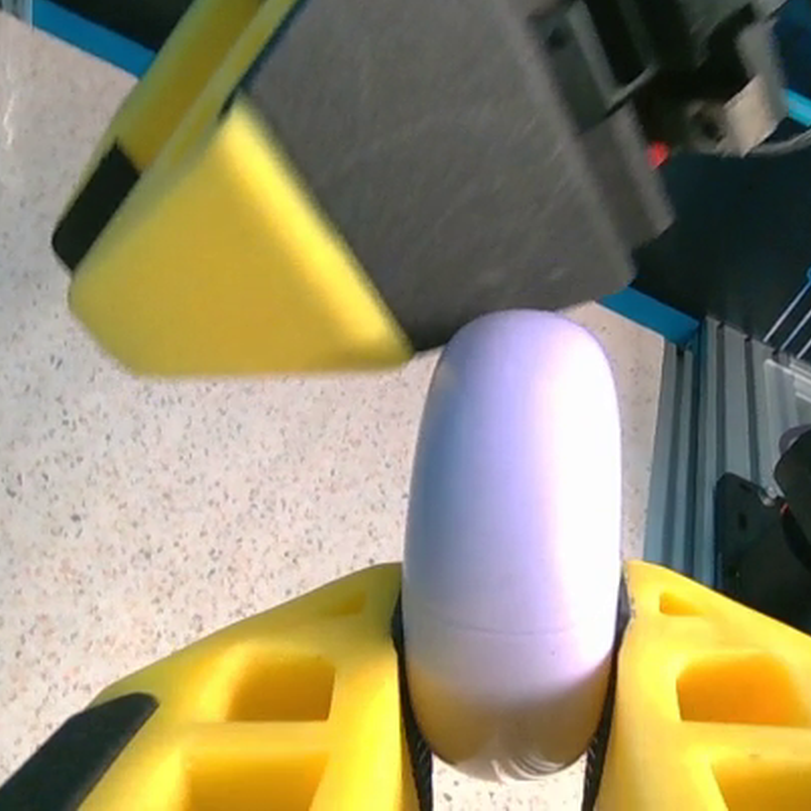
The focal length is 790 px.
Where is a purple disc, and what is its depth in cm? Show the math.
Position in the image: (513, 531)
Opposite edges: (406, 545), (620, 545)
Size in pixels = 620 − 406 = 214 px
True size ≈ 1.9 cm
Distance = focal length × true size ÷ size in pixels = 790 × 1.9 ÷ 214 = 7.0 cm
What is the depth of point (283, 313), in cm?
9.0
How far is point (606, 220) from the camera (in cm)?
10.3
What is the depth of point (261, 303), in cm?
9.0
